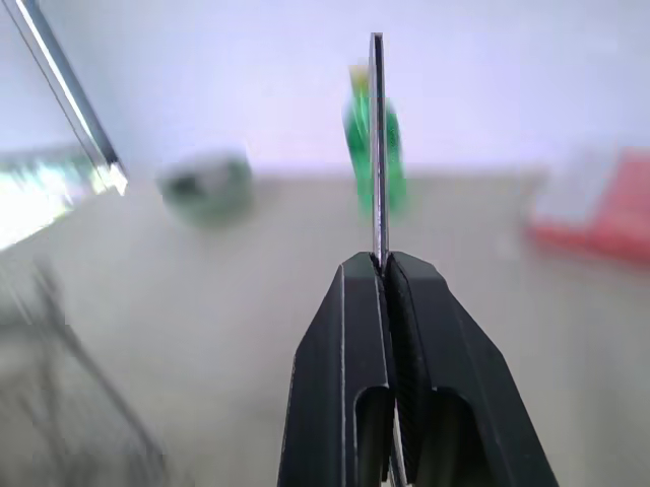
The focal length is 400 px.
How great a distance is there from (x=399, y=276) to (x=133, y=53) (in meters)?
0.916

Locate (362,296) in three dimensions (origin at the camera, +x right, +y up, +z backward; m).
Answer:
(0.007, -0.010, -0.073)

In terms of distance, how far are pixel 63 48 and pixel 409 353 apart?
1094 mm

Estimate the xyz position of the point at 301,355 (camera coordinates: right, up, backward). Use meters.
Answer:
(-0.003, -0.019, -0.067)

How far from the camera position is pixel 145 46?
2.590ft

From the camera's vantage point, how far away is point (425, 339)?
0.064 metres

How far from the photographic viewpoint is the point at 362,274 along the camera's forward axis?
0.262 ft

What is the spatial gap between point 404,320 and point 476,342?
1.2 cm

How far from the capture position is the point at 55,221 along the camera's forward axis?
859mm

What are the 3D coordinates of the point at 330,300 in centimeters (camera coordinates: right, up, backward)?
(0.2, -1.1, -7.6)

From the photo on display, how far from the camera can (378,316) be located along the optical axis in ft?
0.225

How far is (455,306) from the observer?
0.071 meters

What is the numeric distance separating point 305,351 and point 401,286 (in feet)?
0.074

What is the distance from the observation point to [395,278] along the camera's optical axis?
3.20 inches

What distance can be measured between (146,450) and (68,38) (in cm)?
91.9

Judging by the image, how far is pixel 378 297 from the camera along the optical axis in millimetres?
73

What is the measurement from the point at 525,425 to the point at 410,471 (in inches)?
0.82

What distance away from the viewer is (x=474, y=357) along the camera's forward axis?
0.063m
